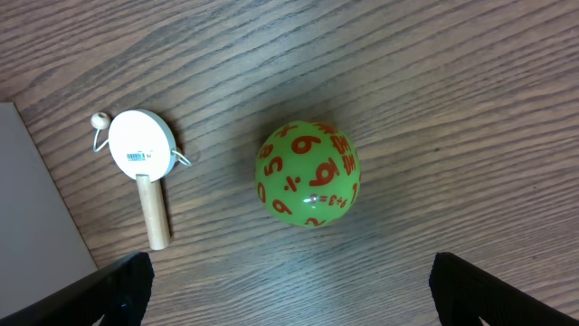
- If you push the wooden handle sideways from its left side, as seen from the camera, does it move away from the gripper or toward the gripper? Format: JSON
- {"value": "toward the gripper"}
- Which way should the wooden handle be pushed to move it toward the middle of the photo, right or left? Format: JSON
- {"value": "right"}
